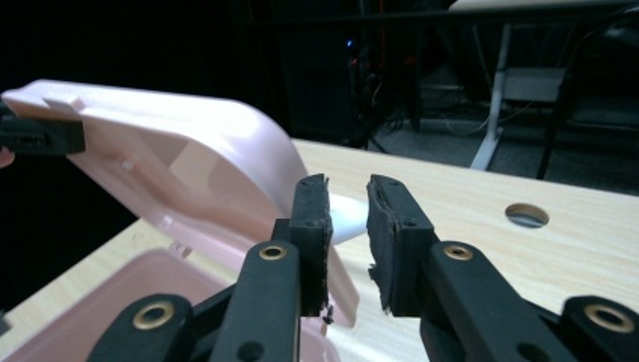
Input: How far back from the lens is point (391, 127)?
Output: about 78.0 inches
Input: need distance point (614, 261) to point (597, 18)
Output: about 29.1 inches
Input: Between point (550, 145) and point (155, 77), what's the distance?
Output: about 54.9 inches
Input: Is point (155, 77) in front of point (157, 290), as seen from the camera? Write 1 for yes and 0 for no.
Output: 0
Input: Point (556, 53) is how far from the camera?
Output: about 62.8 inches
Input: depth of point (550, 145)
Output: about 43.8 inches
